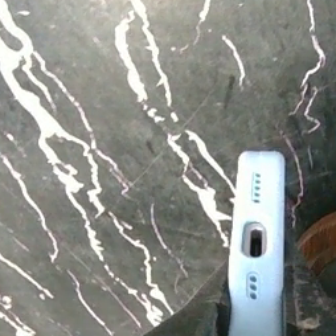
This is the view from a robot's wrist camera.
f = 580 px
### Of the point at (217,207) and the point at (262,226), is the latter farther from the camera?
no

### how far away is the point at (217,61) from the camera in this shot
17.4 cm

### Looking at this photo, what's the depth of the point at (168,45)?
17.9 cm

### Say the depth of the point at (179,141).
20.3 cm

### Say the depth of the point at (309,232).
19.3 cm

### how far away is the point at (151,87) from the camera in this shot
19.4 cm

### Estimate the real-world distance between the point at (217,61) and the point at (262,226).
6.4 cm

